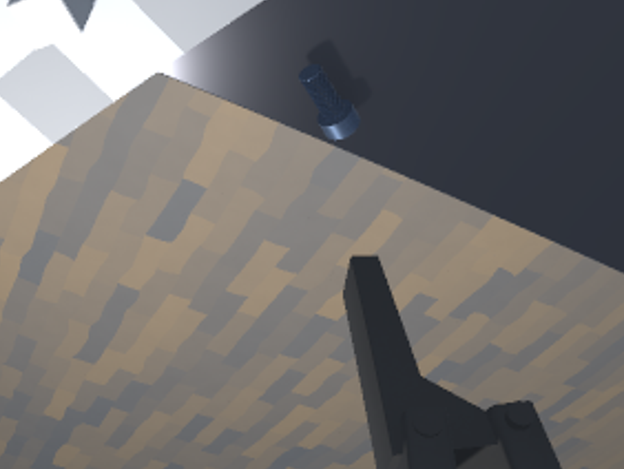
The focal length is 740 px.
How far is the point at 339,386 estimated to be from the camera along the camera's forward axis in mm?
2004

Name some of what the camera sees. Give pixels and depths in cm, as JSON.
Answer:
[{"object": "cube", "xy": [52, 5], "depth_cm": 28.2}, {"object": "bolt", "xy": [330, 102], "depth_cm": 33.7}]

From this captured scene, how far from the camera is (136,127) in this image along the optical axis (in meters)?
1.354

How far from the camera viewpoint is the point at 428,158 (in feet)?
1.248

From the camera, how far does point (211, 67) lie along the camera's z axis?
0.337 m

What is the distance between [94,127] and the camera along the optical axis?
1.352 meters

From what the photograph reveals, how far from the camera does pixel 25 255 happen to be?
1.619 m

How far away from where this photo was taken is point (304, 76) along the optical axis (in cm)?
32.9

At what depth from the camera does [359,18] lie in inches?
12.62
